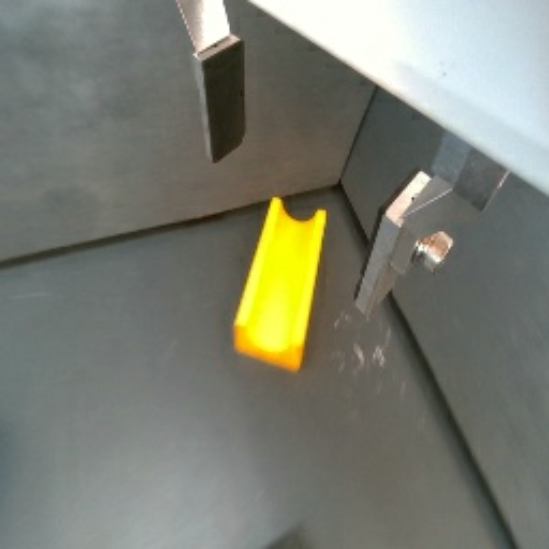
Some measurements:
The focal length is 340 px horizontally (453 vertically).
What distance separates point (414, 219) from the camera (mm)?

100 millimeters

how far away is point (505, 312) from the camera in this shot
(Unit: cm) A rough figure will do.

21 centimeters

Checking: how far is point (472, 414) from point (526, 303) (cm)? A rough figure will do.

6 centimeters

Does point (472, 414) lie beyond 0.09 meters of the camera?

Yep

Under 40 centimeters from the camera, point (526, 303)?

Yep

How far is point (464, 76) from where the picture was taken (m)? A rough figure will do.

0.07 meters

